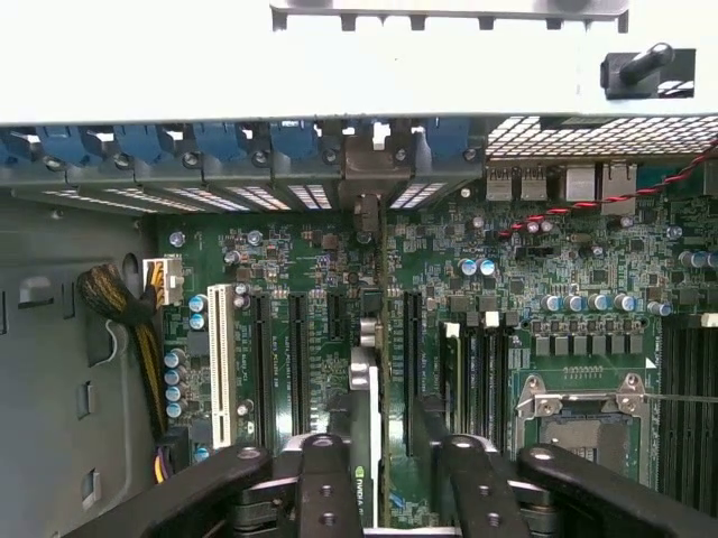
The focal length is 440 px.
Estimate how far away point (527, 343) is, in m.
0.242
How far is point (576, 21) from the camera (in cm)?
25.4
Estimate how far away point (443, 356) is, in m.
0.235
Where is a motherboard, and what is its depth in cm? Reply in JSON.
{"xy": [532, 327], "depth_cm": 24.2}
